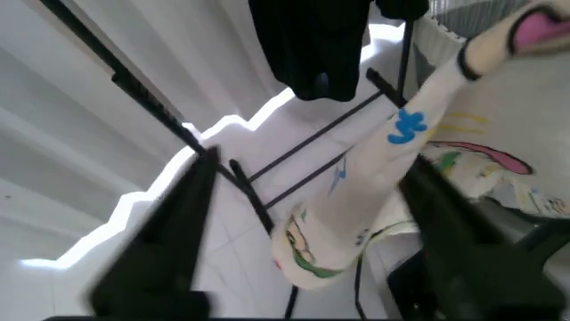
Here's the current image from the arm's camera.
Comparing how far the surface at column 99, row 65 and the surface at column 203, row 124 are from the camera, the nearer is the surface at column 99, row 65.
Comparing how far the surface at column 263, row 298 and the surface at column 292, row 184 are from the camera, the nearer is the surface at column 263, row 298.
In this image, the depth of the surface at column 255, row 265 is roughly 41.3in.
